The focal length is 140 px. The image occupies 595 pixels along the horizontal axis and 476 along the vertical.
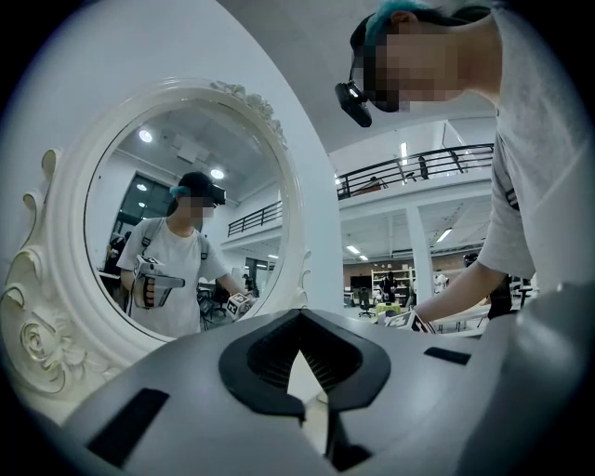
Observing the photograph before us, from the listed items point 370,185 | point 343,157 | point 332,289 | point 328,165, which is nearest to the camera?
point 332,289

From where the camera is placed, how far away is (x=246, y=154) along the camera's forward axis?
388.1 cm

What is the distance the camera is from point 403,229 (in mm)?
3207

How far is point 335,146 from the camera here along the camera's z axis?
368.5 centimetres

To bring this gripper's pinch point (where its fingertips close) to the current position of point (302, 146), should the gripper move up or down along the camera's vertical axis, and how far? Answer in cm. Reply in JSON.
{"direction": "up", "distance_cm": 48.7}

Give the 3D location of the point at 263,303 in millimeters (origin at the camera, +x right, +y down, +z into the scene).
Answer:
(-81, 156, 313)

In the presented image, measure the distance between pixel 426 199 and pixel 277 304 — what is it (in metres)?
3.162

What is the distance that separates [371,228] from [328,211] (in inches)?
122.03

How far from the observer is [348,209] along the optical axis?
9.864 ft

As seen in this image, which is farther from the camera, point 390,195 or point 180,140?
point 180,140

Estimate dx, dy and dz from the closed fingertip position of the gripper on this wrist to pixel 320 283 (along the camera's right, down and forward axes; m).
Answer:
(0.082, 0.123, 0.423)

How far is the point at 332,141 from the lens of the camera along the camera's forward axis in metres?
3.576

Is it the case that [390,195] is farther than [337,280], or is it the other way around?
[390,195]

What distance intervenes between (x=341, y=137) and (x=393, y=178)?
189.9 centimetres

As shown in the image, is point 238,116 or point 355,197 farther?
point 355,197

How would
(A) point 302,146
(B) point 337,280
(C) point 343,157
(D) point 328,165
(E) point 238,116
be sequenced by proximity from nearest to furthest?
1. (E) point 238,116
2. (A) point 302,146
3. (B) point 337,280
4. (D) point 328,165
5. (C) point 343,157

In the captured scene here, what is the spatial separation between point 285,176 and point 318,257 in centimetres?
32.3

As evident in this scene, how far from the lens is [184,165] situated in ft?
12.296

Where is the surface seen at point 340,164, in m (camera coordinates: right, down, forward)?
(1.424, -2.446, 4.180)

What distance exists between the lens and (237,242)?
14.902 ft

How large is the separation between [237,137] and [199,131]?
52.01 inches

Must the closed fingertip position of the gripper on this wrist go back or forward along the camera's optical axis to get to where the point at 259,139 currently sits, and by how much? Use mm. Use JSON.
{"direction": "forward", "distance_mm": 289}

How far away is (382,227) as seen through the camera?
323.6 centimetres

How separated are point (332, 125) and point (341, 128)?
0.282 metres

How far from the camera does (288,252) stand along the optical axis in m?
0.409

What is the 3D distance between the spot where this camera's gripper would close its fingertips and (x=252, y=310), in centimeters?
25.2

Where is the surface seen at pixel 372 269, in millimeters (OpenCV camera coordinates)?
(3558, 1462, 6114)
